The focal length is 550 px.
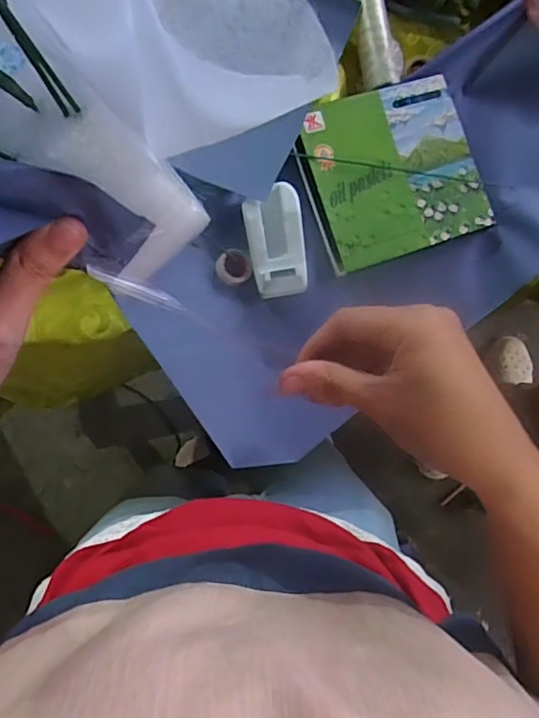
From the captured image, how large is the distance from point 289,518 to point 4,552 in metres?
1.027

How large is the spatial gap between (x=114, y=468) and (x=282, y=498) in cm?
72.8

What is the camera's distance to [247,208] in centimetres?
51.4

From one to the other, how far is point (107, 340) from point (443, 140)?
1.307 ft

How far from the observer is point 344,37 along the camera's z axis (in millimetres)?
567

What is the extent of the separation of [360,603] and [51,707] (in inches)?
6.15

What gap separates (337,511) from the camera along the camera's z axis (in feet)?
1.813

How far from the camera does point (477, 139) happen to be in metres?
0.603

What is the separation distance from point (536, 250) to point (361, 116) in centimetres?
23.1

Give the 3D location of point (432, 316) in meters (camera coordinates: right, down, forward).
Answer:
(0.079, -0.021, 0.268)

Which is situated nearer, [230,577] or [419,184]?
[230,577]

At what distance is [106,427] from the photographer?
123.1cm

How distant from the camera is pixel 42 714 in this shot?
0.631 feet

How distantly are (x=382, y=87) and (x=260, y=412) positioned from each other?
13.95 inches

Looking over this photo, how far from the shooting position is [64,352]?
551mm

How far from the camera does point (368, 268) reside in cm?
56.5

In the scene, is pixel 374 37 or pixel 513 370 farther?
pixel 513 370

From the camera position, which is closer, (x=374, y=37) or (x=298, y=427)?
(x=298, y=427)

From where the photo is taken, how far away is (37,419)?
1.167 m

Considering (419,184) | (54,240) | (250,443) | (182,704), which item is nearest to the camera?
(182,704)

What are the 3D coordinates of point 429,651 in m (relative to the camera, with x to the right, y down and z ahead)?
(0.070, 0.128, 0.241)

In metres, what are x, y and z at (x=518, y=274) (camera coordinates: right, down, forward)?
(0.262, -0.089, 0.580)

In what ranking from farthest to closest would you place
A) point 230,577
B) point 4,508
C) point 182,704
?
point 4,508 → point 230,577 → point 182,704
